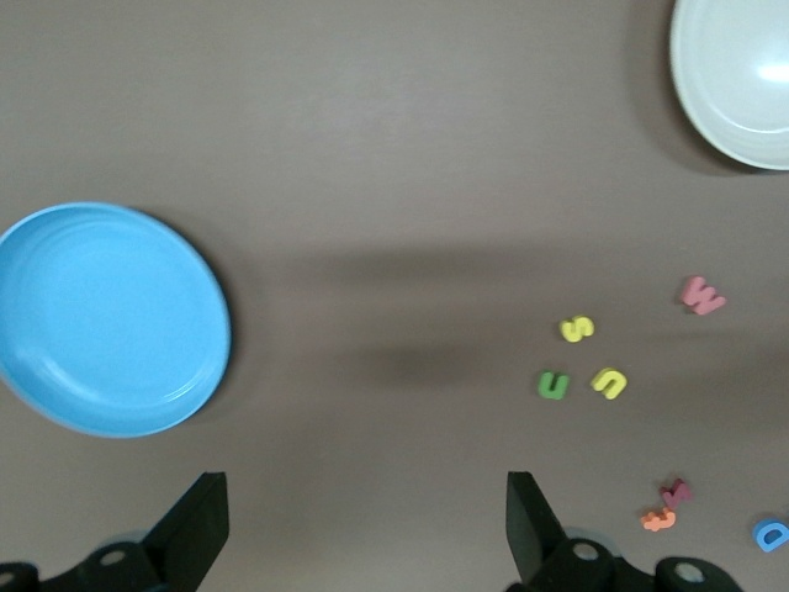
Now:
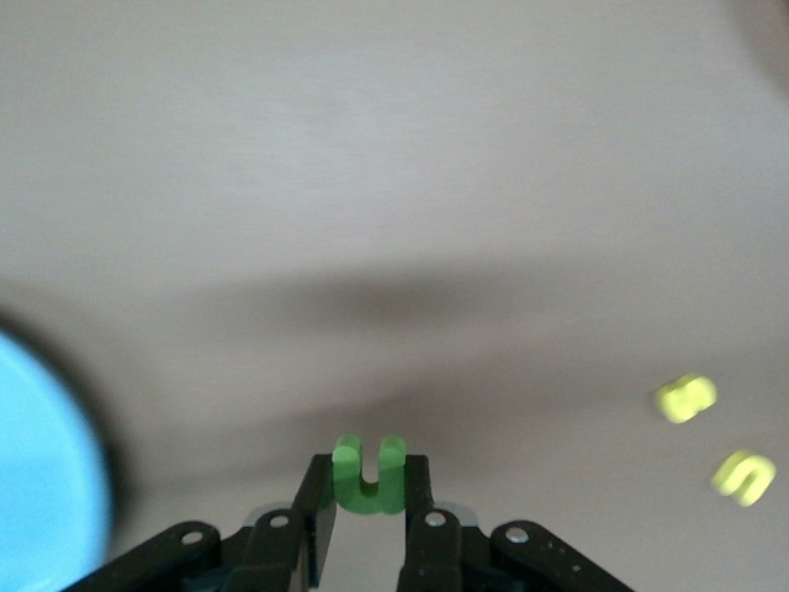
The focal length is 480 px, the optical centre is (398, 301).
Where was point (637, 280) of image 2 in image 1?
[551, 254]
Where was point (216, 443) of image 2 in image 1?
[291, 327]
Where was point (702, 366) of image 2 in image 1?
[588, 311]
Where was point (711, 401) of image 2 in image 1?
[591, 332]
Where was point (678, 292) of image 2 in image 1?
[576, 264]
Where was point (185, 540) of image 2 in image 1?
on the gripper
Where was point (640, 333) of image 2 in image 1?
[550, 286]
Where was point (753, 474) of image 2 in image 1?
[614, 380]
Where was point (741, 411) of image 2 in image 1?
[611, 341]
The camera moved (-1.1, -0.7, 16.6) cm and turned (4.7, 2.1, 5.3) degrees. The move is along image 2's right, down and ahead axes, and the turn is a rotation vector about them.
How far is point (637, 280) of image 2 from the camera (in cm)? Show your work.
Match in image 1: (551, 254)
Lens distortion: small
Corrected for the turn = (551, 254) rotated by (-4.7, -2.1, -5.3) degrees = (528, 281)
Parallax in x = 528 - 637 = -109 px
Pixels from centre = 528 - 398 = 130 px
Depth = (focal length * move right - pixels from centre * move ahead) / parallax = (480 * (-1.1) - 130 * 16.6) / (-109) = (-528 - 2158) / (-109) = -2686 / (-109) = 24.6 cm
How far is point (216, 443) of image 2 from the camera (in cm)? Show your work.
Match in image 1: (291, 327)
Lens distortion: small
Corrected for the turn = (291, 327) rotated by (-4.7, -2.1, -5.3) degrees = (276, 378)
Parallax in y = 378 - 443 = -65 px
Pixels from centre = 378 - 301 = 77 px
Depth = (focal length * move down - pixels from centre * move ahead) / parallax = (480 * (-0.7) - 77 * 16.6) / (-65) = (-336 - 1278.2) / (-65) = -1614.2 / (-65) = 24.8 cm
